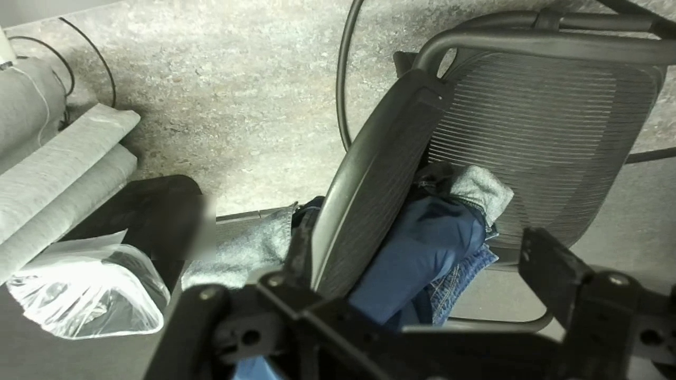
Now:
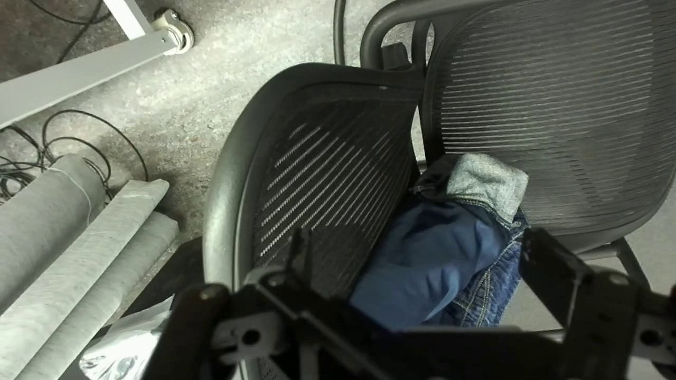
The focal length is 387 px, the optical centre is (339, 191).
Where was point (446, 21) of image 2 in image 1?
[468, 48]
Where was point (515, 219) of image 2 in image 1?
[492, 226]
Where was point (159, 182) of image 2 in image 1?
[131, 113]
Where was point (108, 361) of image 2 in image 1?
[39, 282]
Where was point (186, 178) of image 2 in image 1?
[156, 116]
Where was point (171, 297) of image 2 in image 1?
[123, 232]
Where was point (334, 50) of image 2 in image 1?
[342, 35]
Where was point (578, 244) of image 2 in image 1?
[512, 258]
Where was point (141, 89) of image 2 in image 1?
[134, 14]
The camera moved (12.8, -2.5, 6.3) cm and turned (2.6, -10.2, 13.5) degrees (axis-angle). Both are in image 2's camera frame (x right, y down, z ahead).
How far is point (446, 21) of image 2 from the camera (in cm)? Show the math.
Same point in image 1: (468, 48)
Lens distortion: small
Without the rotation = (468, 48) rotated by (-2.6, 10.2, -13.5) degrees = (508, 23)
Shift in x = 508 - 446 = 62 px
Pixels from centre = 508 - 339 = 169 px
Depth = (focal length * move right - pixels from centre * move ahead) / shift = (387 * 12.8 - 169 * 6.3) / 62 = (4953.6 - 1064.7) / 62 = 3888.9 / 62 = 62.7 cm
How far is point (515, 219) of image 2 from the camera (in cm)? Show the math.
Same point in image 1: (492, 226)
Lens distortion: small
Without the rotation = (492, 226) rotated by (-2.6, 10.2, -13.5) degrees = (585, 199)
Shift in x = 585 - 515 = 70 px
Pixels from centre = 585 - 339 = 246 px
Depth = (focal length * move right - pixels from centre * move ahead) / shift = (387 * 12.8 - 246 * 6.3) / 70 = (4953.6 - 1549.8) / 70 = 3403.8 / 70 = 48.6 cm
